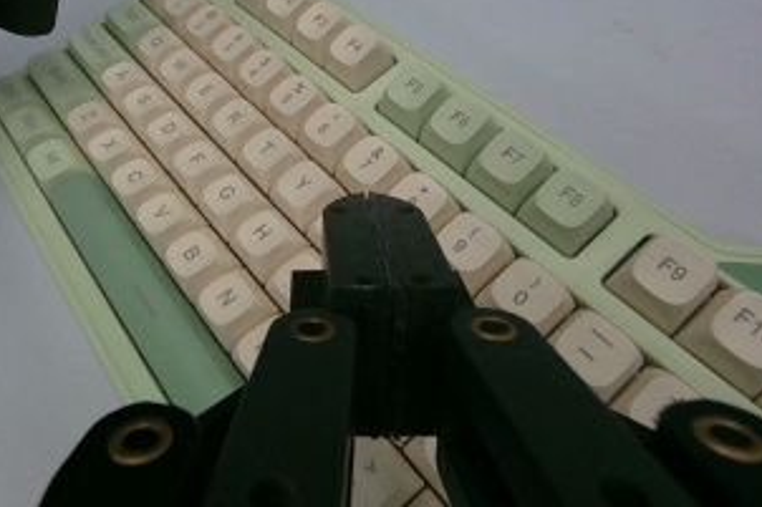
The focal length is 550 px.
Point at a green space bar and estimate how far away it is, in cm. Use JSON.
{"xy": [195, 374], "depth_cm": 14.1}
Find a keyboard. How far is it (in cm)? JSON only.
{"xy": [233, 104], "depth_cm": 18.7}
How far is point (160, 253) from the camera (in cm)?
16.3
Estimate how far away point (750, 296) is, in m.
0.119
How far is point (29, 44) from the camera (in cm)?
27.9
